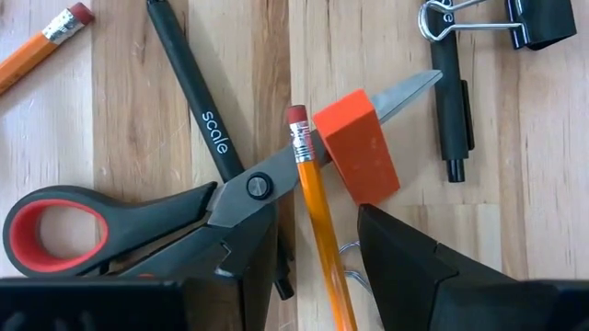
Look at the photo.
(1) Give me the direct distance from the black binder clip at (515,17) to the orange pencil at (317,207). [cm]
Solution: 11.0 centimeters
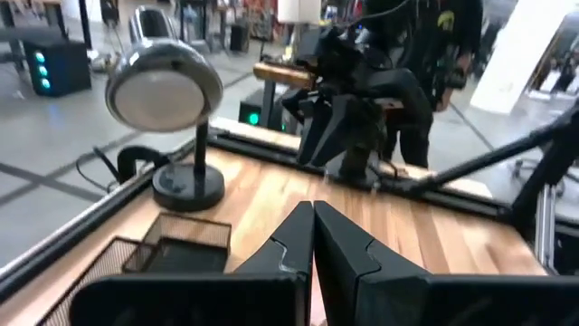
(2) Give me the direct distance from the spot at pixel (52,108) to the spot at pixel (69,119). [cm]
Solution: 31.5 centimeters
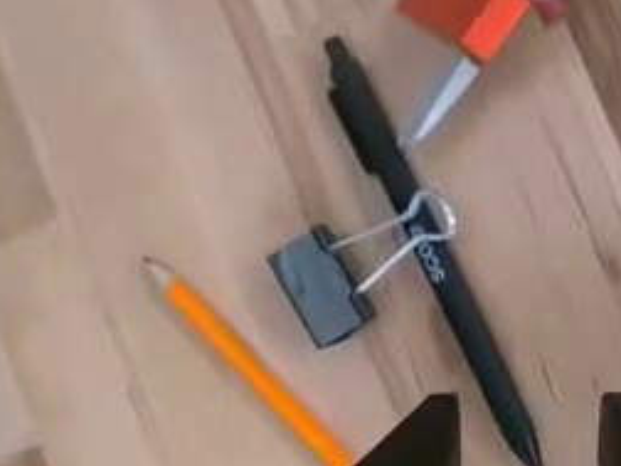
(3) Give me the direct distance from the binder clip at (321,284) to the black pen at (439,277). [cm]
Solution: 3.5 centimeters
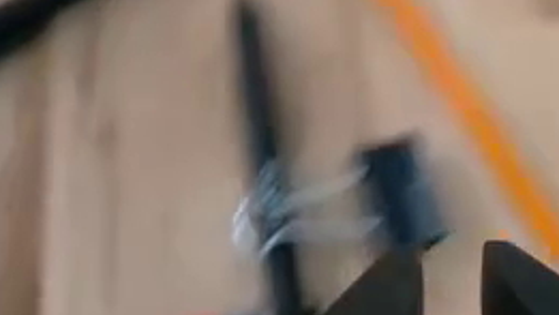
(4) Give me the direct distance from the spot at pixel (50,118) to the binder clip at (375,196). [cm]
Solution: 9.6 centimeters
